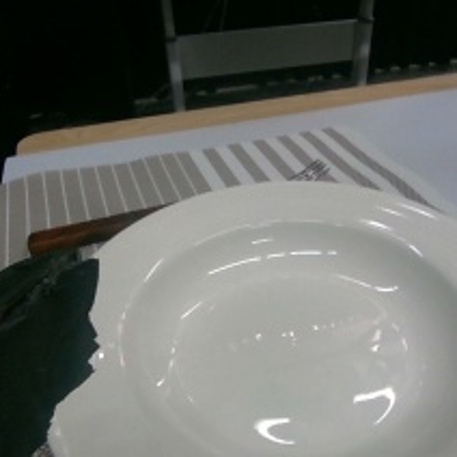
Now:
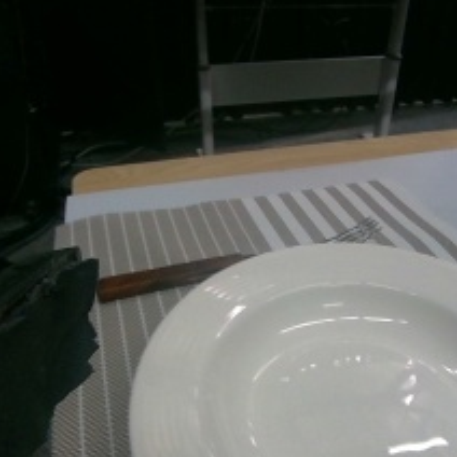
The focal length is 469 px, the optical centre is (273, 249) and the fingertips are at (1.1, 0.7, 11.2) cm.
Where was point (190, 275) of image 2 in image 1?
[127, 225]
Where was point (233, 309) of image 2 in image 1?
[162, 251]
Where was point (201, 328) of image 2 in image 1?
[126, 272]
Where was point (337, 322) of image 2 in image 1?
[274, 260]
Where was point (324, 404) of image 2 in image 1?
[254, 341]
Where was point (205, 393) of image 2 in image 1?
[129, 335]
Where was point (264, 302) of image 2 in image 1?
[195, 244]
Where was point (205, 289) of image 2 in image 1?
[133, 232]
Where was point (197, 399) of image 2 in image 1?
[121, 339]
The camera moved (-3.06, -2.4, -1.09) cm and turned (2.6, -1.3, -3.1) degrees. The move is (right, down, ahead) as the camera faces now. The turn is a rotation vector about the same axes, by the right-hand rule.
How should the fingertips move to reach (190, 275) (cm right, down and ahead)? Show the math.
In image 1: (127, 225)
Lens distortion: small
Corrected for the turn = (127, 225) rotated by (-2.6, 1.3, 3.1) degrees = (140, 239)
Shift in x = 140 − 190 = -50 px
Pixels from centre = 140 − 273 = -133 px
Depth = (focal length × move right − pixels from centre × move ahead) ÷ shift = (469 × (-3.06) − (-133) × (-1.09)) ÷ (-50) = (-1435.14 − 144.97) ÷ (-50) = -1580.11 ÷ (-50) = 31.6 cm
Right of the camera = (x − centre x) × depth ÷ focal length = (190 − 273) × 31.6 ÷ 469 = -5.6 cm
Down from the camera = (y − centre y) × depth ÷ focal length = (275 − 249) × 31.6 ÷ 469 = 1.8 cm
From the fingertips = (right, down, depth) − fingertips = (-5.6, 1.8, 31.6) − (1.1, 0.7, 11.2) = (-6.7, 1.1, 20.4) cm
Between the fingers? no
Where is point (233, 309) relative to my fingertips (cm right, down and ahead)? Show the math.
In image 1: (162, 251)
Lens distortion: small
Corrected for the turn = (162, 251) rotated by (-2.6, 1.3, 3.1) degrees = (173, 267)
Shift in x = 173 − 233 = -60 px
Pixels from centre = 173 − 273 = -100 px
Depth = (focal length × move right − pixels from centre × move ahead) ÷ shift = (469 × (-3.06) − (-100) × (-1.09)) ÷ (-60) = (-1435.14 − 109) ÷ (-60) = -1544.14 ÷ (-60) = 25.7 cm
Right of the camera = (x − centre x) × depth ÷ focal length = (233 − 273) × 25.7 ÷ 469 = -2.2 cm
Down from the camera = (y − centre y) × depth ÷ focal length = (309 − 249) × 25.7 ÷ 469 = 3.3 cm
From the fingertips = (right, down, depth) − fingertips = (-2.2, 3.3, 25.7) − (1.1, 0.7, 11.2) = (-3.3, 2.6, 14.5) cm
Between the fingers? no
